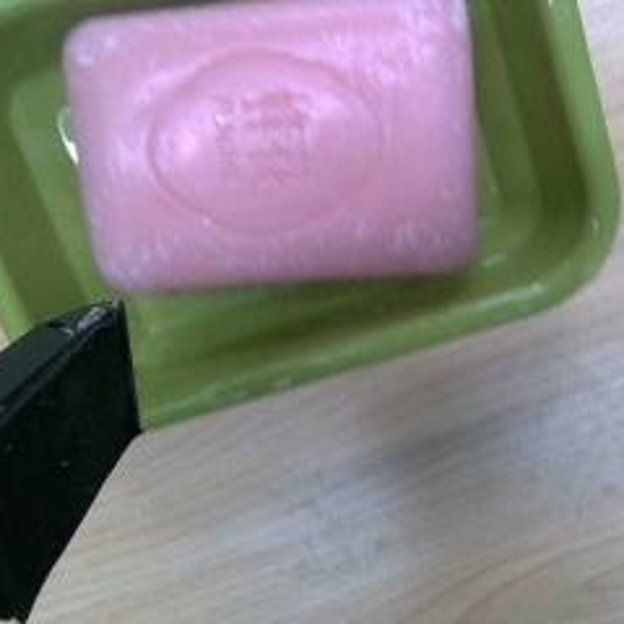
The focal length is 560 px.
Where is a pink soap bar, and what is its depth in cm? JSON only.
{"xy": [274, 139], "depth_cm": 10.2}
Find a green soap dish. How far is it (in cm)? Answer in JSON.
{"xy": [565, 222], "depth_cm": 11.4}
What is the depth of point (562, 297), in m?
0.110
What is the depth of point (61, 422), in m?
0.071
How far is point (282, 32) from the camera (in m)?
0.100
